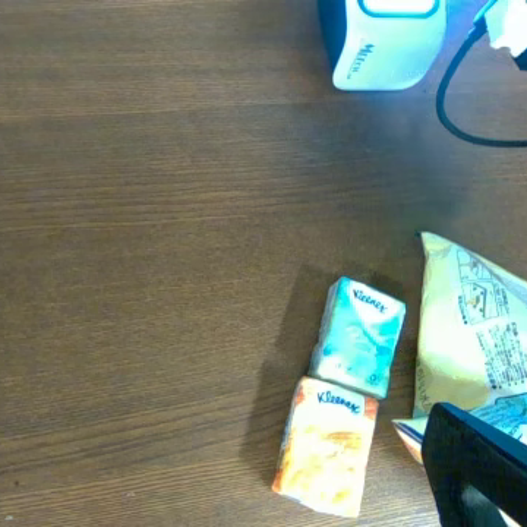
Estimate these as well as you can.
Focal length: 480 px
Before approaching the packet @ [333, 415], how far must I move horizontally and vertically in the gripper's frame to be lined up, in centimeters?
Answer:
9.2 to the right and 15.4 down
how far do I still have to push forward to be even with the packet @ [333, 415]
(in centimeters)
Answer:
16.6
